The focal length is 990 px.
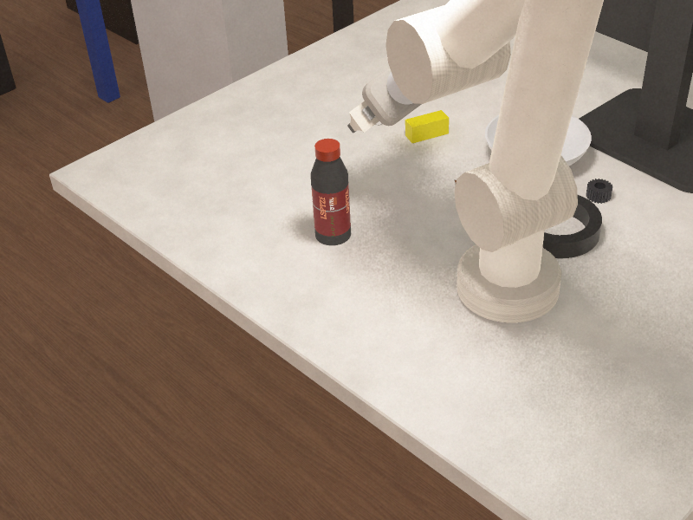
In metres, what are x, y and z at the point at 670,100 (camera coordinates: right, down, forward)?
(0.427, -0.210, 1.300)

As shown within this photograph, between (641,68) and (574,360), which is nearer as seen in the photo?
(574,360)

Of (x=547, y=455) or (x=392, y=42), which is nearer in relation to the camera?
(x=547, y=455)

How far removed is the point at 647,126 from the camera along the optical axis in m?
1.35

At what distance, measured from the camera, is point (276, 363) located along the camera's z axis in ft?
7.80

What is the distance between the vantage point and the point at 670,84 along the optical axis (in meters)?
1.29

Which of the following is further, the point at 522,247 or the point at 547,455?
the point at 522,247

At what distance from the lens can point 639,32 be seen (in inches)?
51.98

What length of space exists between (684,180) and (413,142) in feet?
1.21

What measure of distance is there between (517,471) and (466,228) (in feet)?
0.90

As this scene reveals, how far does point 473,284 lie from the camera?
1.11m

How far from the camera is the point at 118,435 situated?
222.7 centimetres

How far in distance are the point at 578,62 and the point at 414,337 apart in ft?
1.18

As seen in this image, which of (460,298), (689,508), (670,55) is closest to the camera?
(689,508)

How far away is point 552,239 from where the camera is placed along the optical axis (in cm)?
118.3

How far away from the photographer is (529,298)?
3.575 ft

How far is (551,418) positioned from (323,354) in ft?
0.83

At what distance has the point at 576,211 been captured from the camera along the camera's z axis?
1245 millimetres

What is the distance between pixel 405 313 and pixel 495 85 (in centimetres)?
52.9

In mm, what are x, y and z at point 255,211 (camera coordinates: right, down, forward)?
(-119, -64, 1293)

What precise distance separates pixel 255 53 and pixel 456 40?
6.162ft

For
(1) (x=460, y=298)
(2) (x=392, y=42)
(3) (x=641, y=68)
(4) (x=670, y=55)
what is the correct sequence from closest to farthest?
1. (2) (x=392, y=42)
2. (1) (x=460, y=298)
3. (4) (x=670, y=55)
4. (3) (x=641, y=68)

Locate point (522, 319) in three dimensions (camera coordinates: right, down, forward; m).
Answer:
(0.197, 0.066, 1.103)
